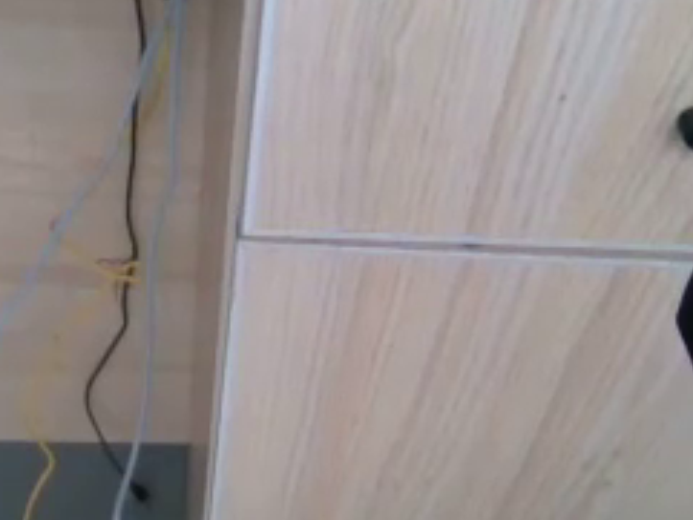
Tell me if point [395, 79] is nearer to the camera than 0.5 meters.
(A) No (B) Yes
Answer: (B) Yes
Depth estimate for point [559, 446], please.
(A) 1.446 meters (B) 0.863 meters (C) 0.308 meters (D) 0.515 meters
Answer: (D) 0.515 meters
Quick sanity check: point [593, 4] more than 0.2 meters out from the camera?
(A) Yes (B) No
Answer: (A) Yes
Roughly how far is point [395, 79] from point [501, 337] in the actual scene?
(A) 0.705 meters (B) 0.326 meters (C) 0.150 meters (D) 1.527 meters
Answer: (C) 0.150 meters
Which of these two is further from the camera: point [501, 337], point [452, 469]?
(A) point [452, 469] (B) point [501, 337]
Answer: (A) point [452, 469]
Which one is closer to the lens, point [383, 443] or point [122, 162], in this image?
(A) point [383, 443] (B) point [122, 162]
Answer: (A) point [383, 443]
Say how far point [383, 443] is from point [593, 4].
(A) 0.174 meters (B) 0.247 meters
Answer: (B) 0.247 meters
